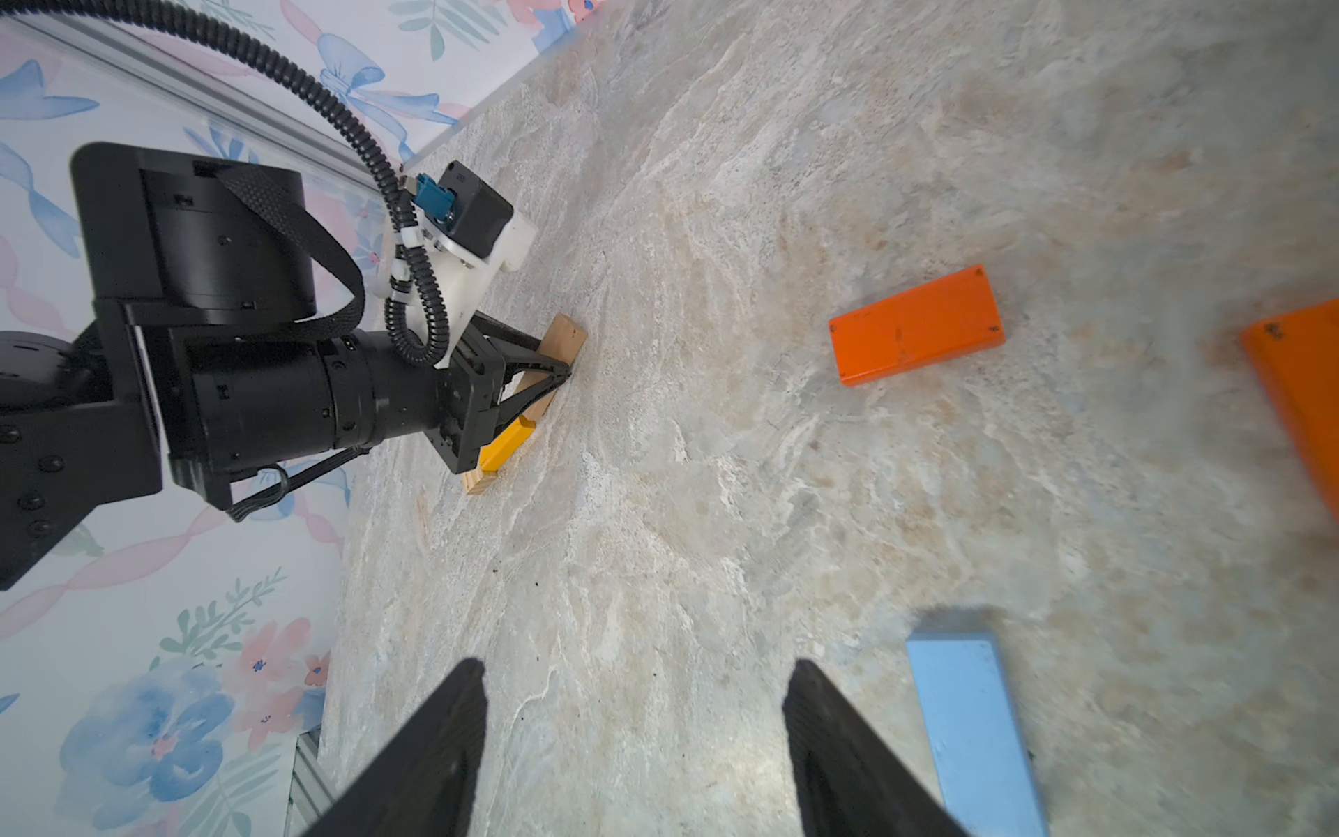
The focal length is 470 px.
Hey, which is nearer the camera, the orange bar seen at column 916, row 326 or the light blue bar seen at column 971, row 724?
The light blue bar sits closer.
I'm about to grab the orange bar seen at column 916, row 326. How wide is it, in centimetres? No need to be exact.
Best guess: 3 cm.
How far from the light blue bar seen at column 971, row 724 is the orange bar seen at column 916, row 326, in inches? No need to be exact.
Approximately 6 in.
